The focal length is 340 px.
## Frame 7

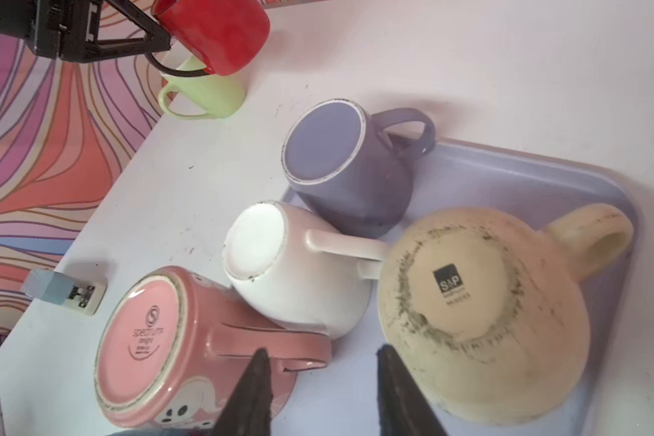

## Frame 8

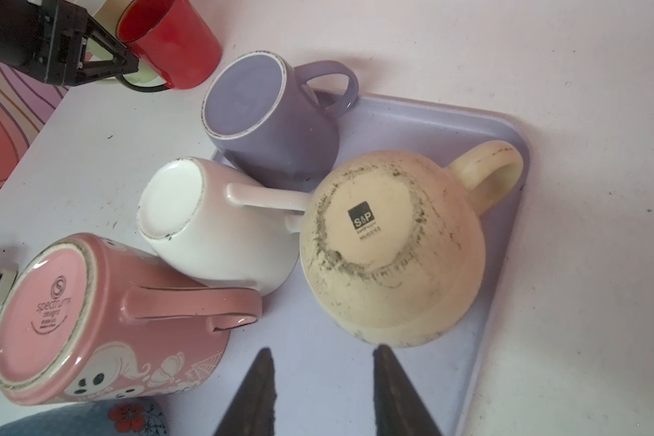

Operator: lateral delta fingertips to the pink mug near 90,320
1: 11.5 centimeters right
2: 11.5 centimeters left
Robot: 2
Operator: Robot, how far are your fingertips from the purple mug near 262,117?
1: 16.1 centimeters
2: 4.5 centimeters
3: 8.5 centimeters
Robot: 1
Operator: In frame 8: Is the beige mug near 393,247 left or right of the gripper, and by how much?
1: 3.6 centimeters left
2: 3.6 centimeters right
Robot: 2
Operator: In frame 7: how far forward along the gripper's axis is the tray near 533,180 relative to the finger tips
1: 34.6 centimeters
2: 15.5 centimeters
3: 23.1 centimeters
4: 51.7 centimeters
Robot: 2
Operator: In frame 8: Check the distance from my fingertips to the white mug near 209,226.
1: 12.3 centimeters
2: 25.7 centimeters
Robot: 1
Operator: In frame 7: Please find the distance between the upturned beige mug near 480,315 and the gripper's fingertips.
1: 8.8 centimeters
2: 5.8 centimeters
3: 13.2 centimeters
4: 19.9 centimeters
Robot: 1
